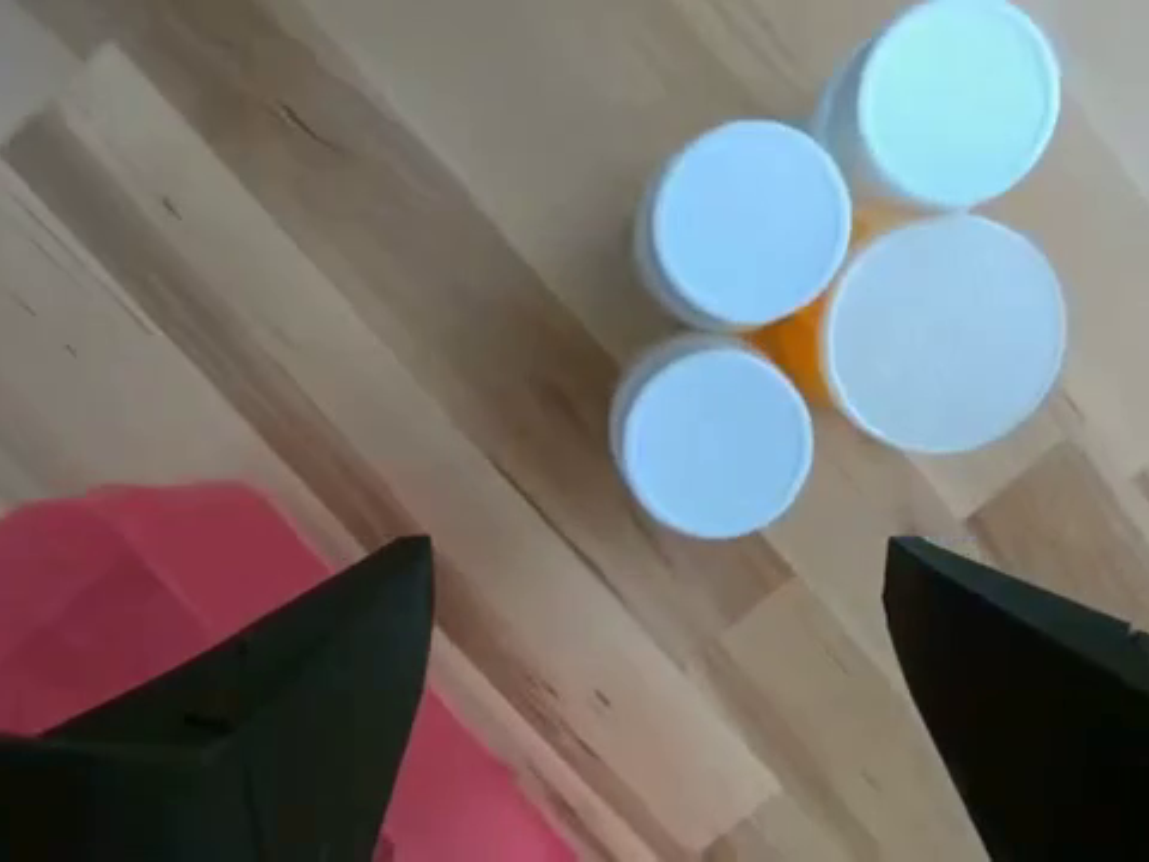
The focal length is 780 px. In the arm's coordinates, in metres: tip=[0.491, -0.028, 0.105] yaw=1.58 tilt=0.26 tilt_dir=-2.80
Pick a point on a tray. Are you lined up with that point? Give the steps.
Tray: pixel (58, 626)
Going straight down, the gripper lands at: (669, 507)
Gap right in the picture: about -0.175 m
Gap up in the picture: about -0.051 m
Picture right, in the arm's axes = (cos(yaw), sin(yaw)) = (cos(1.58), sin(1.58)) = (-0.009, 1.000)
Picture up, in the arm's axes = (-sin(yaw), cos(yaw)) = (-1.000, -0.009)
Move = gap right * picture right + gap up * picture up = -0.175 * (-0.009, 1.000) + (-0.051) * (-1.000, -0.009) = (0.053, -0.175) m
Goal = tip + move = (0.491, -0.028) + (0.053, -0.175) = (0.544, -0.203) m
Length of the move = sqrt(0.053^2 + (-0.175)^2) = 0.183 m
Lined up (within 0.02 m)? 0.183 >= 0.02, so no
